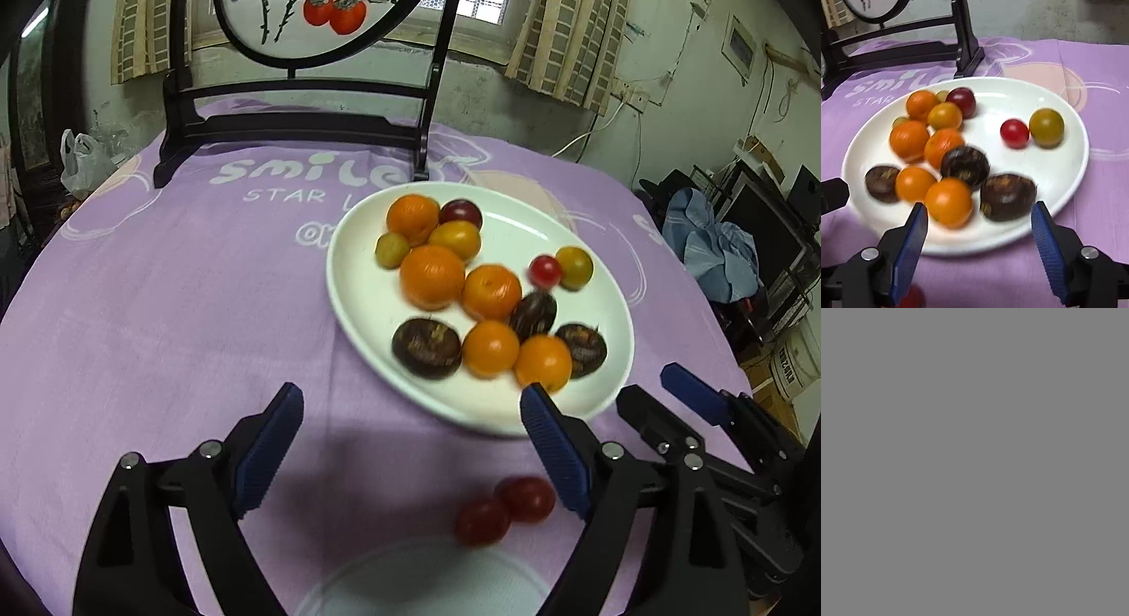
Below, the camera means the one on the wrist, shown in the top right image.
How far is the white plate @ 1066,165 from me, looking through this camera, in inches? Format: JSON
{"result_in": 8.3}
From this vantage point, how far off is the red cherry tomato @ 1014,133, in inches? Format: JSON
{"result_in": 9.3}
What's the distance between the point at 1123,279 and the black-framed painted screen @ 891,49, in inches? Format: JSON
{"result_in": 19.8}
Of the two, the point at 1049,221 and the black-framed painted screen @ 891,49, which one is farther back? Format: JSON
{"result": "black-framed painted screen @ 891,49"}
